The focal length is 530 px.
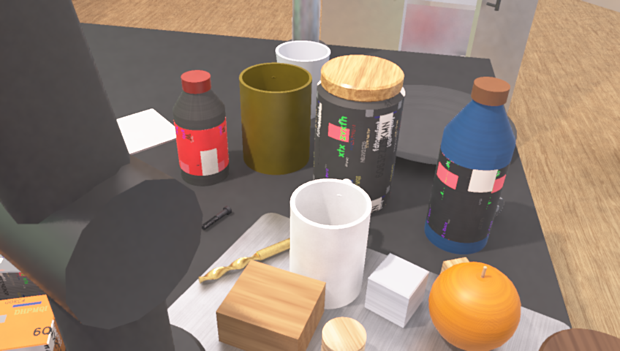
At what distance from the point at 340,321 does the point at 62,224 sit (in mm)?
237

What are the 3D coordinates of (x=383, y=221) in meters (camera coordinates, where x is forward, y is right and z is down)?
(0.555, 0.077, 0.048)

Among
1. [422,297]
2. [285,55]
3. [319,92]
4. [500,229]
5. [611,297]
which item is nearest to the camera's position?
[422,297]

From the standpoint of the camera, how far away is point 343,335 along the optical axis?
0.39 meters

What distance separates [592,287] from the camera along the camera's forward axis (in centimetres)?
143.3

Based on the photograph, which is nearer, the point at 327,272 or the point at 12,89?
the point at 12,89

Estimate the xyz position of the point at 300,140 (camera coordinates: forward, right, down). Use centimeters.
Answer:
(60.7, -1.1, -4.0)

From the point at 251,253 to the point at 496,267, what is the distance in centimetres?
23.4

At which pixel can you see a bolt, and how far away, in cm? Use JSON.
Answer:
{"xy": [217, 217], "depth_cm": 54.2}

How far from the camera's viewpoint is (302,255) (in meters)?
0.43

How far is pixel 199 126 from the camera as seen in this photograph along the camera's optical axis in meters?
0.55

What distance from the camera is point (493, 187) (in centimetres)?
47.3

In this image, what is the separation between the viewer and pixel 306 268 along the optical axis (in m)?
0.43

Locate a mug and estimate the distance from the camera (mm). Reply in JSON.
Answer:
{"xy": [330, 244], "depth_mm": 412}

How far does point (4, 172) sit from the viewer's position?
214mm

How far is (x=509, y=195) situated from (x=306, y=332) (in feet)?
1.03

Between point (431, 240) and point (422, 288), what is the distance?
93 mm

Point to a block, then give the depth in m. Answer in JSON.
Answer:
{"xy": [270, 310], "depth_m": 0.406}

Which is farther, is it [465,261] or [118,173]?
[465,261]

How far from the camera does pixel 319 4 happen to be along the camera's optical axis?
821mm

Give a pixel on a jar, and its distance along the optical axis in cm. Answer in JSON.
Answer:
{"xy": [359, 123], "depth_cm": 49.1}
